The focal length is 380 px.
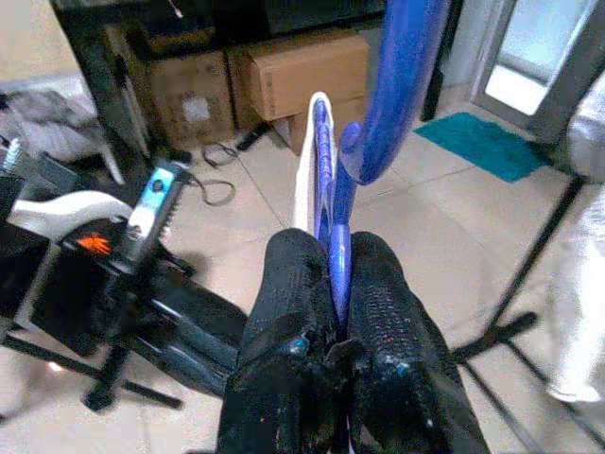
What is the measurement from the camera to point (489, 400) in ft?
2.738

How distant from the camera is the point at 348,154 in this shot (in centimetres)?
6.3

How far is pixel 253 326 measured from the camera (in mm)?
66

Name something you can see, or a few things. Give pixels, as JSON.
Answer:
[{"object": "hanger", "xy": [397, 85]}]

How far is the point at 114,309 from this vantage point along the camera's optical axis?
0.152 metres

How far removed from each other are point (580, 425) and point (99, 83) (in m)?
1.465

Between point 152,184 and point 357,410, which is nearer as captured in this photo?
point 357,410

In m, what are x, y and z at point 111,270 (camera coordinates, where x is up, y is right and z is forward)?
(-0.020, -0.078, 0.154)

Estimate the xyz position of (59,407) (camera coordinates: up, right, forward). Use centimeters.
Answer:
(-43.5, -57.3, 89.4)

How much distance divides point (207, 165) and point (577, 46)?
1.277 m

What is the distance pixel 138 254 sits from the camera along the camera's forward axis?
161 mm

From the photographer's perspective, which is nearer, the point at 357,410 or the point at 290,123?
the point at 357,410

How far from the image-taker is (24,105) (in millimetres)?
1124

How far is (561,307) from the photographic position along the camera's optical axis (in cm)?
51.6

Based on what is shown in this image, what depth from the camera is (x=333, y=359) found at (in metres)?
0.062

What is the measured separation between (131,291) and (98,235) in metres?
0.029

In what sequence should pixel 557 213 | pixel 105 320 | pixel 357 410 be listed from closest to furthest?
pixel 357 410 → pixel 105 320 → pixel 557 213

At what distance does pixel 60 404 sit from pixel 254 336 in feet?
3.570
